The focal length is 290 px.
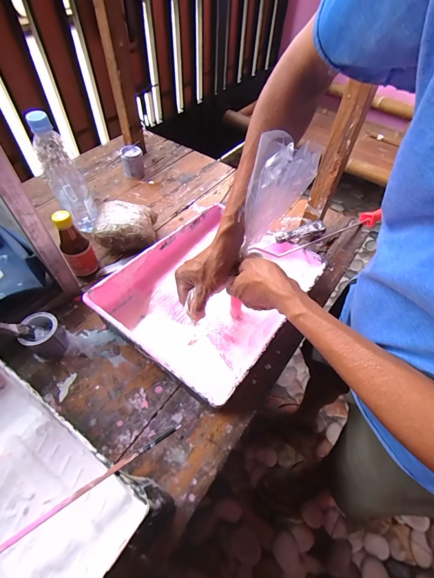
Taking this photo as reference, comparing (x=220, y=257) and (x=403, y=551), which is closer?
(x=220, y=257)

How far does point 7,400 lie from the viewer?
1.400 ft

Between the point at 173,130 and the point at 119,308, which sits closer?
the point at 119,308

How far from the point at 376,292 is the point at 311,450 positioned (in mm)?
963

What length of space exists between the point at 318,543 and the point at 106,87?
6.198 ft

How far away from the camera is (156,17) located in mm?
1292

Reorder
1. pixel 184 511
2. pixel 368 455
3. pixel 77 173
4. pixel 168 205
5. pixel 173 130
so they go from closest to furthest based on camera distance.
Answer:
pixel 184 511 < pixel 368 455 < pixel 77 173 < pixel 168 205 < pixel 173 130

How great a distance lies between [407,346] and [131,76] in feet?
4.706

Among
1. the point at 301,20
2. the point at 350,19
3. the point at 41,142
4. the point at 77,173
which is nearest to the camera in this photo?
the point at 350,19

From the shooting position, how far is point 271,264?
1.165ft

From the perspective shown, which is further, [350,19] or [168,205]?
[168,205]

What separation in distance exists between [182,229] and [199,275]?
0.222 metres

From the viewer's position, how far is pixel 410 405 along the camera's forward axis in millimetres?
207

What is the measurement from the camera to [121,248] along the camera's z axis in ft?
1.972

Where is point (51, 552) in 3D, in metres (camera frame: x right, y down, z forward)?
(-0.178, 0.283, 0.311)

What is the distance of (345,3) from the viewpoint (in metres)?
0.244

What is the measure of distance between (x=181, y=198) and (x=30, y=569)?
0.693m

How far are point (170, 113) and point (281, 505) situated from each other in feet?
6.110

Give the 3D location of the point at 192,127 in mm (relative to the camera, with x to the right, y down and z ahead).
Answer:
(-154, -998, 1788)

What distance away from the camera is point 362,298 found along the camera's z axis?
320 mm

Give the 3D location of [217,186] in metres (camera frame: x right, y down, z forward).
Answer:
(0.003, -0.277, 0.780)

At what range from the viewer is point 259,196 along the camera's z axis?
0.349 m

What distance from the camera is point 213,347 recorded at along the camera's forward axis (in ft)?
1.583
